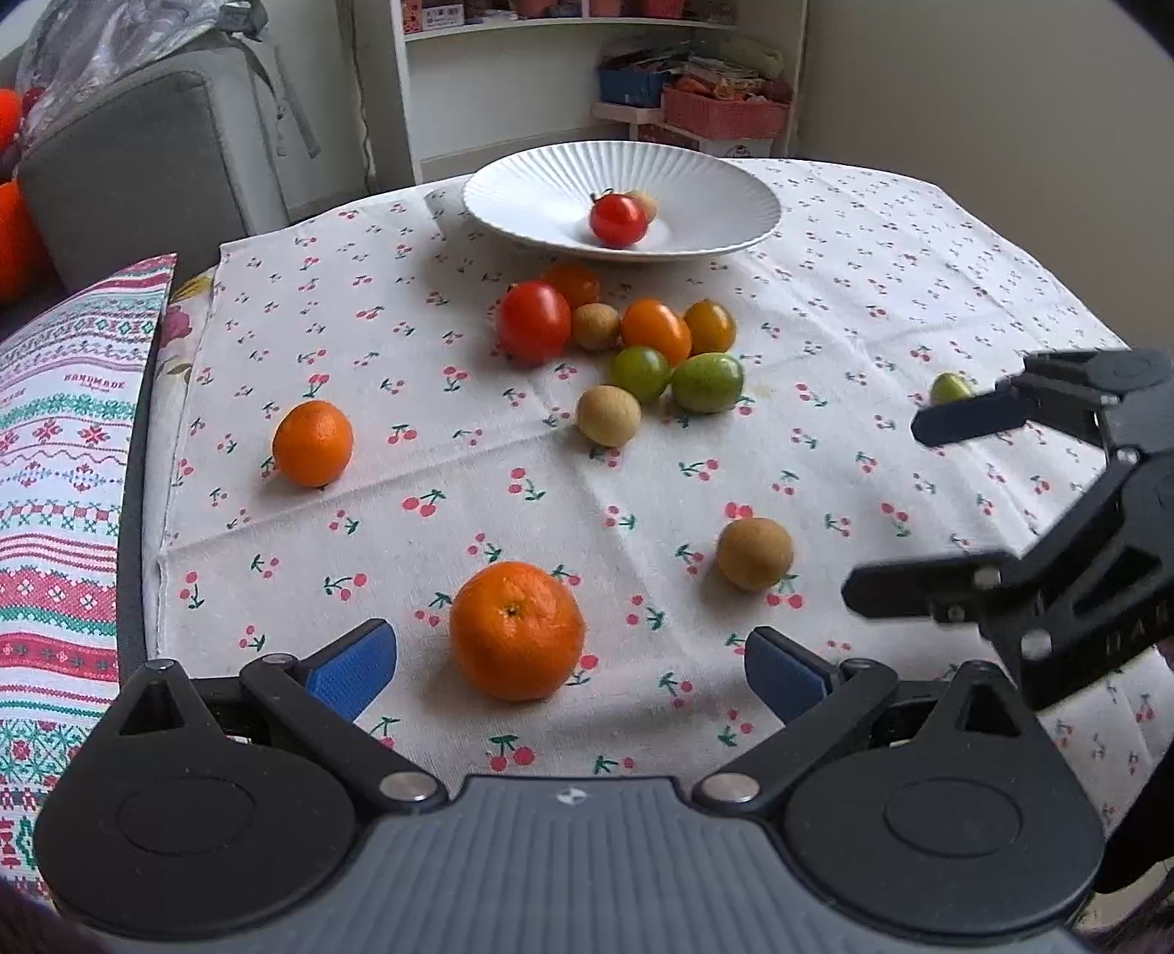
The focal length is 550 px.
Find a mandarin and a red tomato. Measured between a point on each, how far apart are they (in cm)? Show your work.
Mandarin: pixel (515, 624), depth: about 15.4 cm
Red tomato: pixel (536, 316), depth: about 25.1 cm
Offset across the image: about 12.4 cm
Depth offset = 25.1 - 15.4 = 9.7 cm
Distance = sqrt(offset across the image^2 + depth offset^2) = sqrt(12.4^2 + 9.7^2) = 15.7 cm
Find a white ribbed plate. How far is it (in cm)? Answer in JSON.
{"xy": [532, 197], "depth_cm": 35.0}
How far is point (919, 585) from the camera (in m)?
0.13
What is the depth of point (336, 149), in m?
0.98
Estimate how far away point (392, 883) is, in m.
0.04
